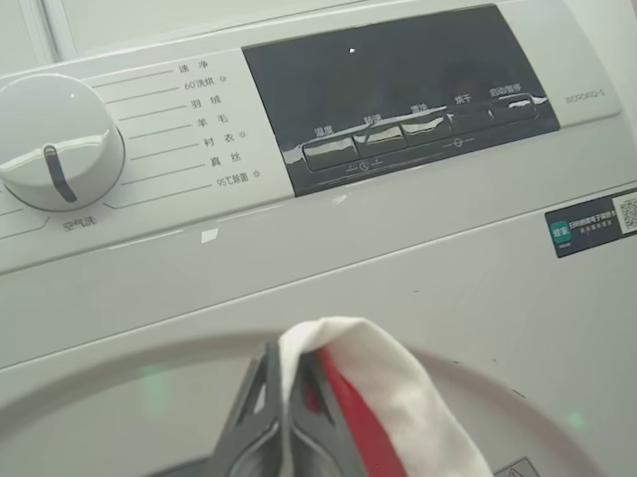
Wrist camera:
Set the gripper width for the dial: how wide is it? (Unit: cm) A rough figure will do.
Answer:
I'd say 5 centimeters.
